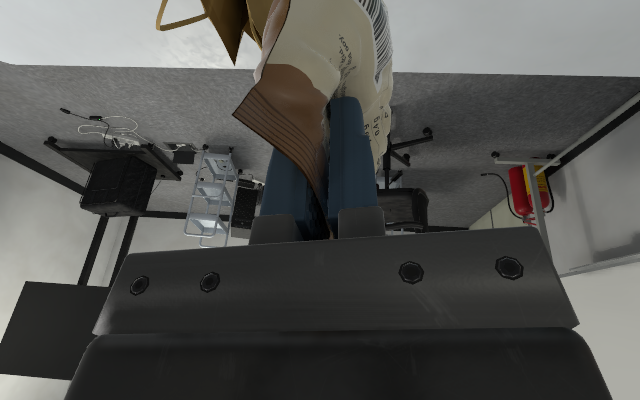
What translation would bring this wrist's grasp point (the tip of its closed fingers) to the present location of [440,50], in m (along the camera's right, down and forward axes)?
(0.224, -0.258, 0.464)

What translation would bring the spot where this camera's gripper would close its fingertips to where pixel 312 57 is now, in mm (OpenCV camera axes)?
(-6, -9, -53)

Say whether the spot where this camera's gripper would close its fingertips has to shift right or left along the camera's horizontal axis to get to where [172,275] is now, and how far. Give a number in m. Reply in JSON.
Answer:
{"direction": "left", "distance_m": 0.039}

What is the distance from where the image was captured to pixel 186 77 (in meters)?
1.786

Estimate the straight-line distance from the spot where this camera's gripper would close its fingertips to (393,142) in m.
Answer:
2.225

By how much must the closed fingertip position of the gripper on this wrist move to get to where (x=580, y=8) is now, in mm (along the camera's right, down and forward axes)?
(411, -280, 371)

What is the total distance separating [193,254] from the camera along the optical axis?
75mm

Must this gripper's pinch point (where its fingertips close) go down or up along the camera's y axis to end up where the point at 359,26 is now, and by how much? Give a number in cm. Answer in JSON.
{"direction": "up", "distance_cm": 3.1}

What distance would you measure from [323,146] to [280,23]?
35 mm

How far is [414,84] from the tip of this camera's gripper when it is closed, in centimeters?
176.8

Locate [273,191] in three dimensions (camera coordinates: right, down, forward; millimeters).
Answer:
(-13, -2, 91)

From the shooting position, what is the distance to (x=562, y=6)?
49.9 centimetres

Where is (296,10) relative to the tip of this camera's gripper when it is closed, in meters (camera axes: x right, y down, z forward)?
(-0.011, -0.026, -0.044)

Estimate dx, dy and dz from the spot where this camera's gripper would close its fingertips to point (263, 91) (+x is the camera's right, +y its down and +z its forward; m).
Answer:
(-0.017, 0.001, -0.059)

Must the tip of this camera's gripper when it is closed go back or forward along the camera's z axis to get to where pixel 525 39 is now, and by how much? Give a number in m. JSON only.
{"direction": "forward", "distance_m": 0.430}

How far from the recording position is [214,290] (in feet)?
0.223

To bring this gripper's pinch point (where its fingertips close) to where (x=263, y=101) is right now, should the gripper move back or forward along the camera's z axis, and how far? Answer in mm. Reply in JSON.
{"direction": "back", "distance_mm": 58}

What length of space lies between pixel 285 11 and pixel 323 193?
53 millimetres

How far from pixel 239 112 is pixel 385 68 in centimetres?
9.5

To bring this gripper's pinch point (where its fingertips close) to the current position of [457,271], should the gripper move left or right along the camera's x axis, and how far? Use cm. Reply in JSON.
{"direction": "right", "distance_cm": 2.2}
